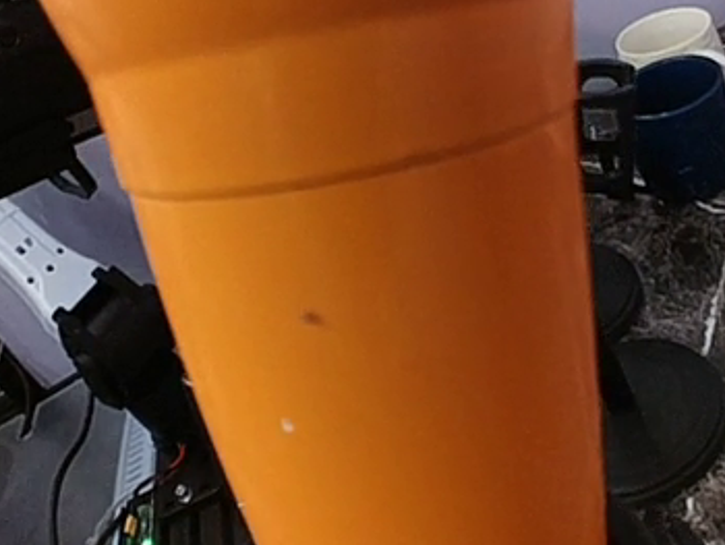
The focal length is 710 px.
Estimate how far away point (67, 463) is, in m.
0.579
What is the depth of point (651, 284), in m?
0.475
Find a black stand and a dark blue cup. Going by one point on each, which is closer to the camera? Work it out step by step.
Black stand: at (663, 392), depth ≈ 37.4 cm
Dark blue cup: at (686, 150), depth ≈ 49.8 cm
Compare the depths: 37.4 < 49.8
Closer to the camera: black stand
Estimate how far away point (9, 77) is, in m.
0.221
